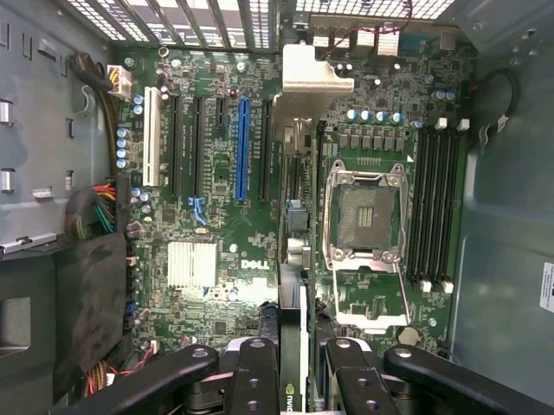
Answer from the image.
need width of the CPU socket
Use inches.
Roughly 3.0 inches.
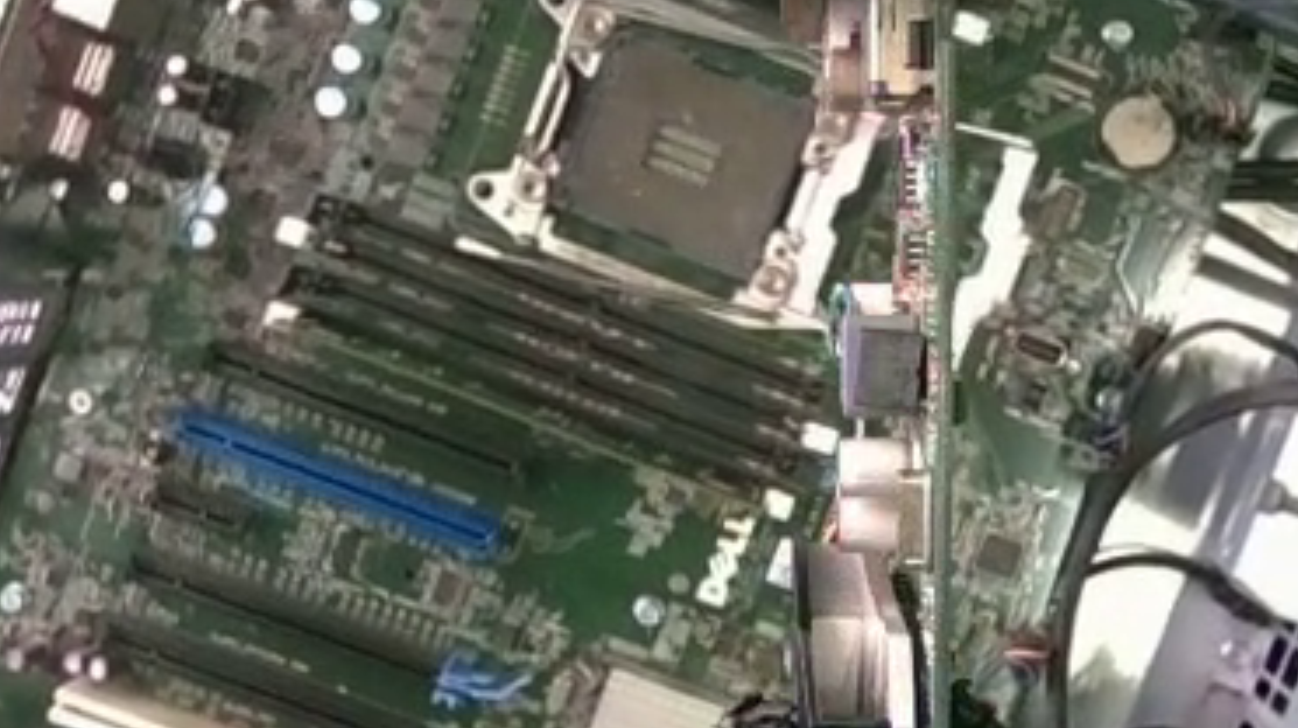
need width of the chip at pixel [680, 162]
Use inches.
Roughly 2.4 inches.
